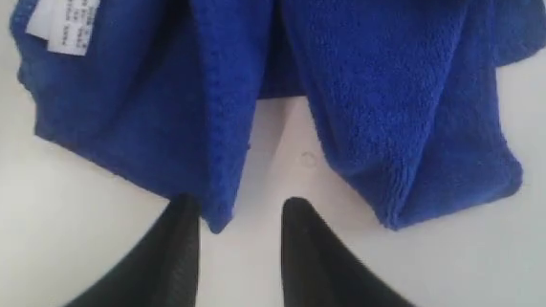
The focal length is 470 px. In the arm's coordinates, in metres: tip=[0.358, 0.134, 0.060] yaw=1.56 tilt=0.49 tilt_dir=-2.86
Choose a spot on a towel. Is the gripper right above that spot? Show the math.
Towel: at (316, 40)
Spot straight below the gripper: (256, 210)
Error right in the image ≈ 0.021 m
Error up in the image ≈ 0.058 m
Image right, in the arm's axes = (cos(yaw), sin(yaw)) = (cos(1.56), sin(1.56)) = (0.011, 1.000)
Image up, in the arm's axes = (-sin(yaw), cos(yaw)) = (-1.000, 0.011)
Move = error right × image right + error up × image up = 0.021 × (0.011, 1.000) + 0.058 × (-1.000, 0.011) = (-0.058, 0.022) m
New position = tip + move = (0.358, 0.134) + (-0.058, 0.022) = (0.300, 0.156) m
Distance to move = √((-0.058)² + 0.022²) = 0.062 m
Lined up (within 0.02 m)? 0.062 ≥ 0.02, so no
